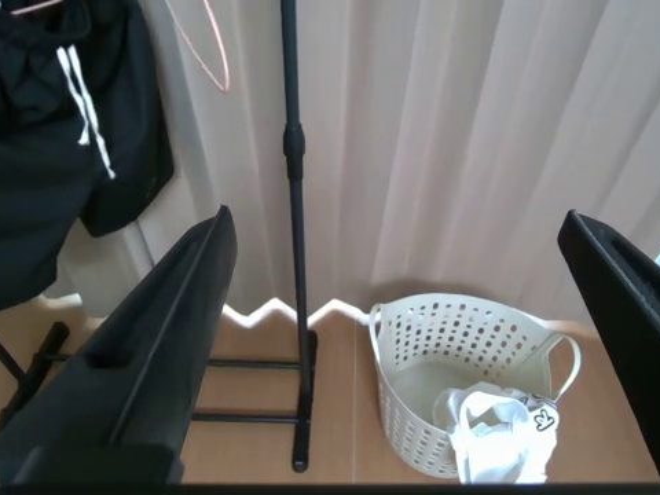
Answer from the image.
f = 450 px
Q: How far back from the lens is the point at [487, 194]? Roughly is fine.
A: 111 centimetres
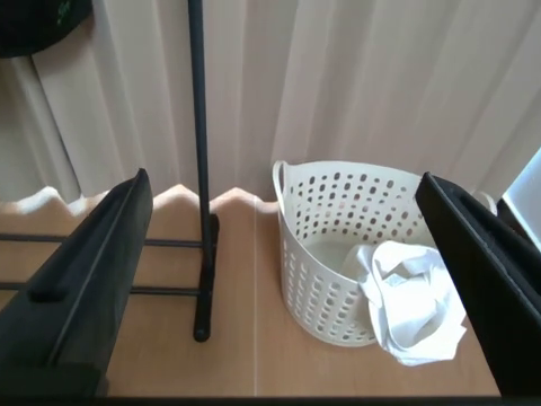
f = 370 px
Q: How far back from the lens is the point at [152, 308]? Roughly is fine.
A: 93 centimetres
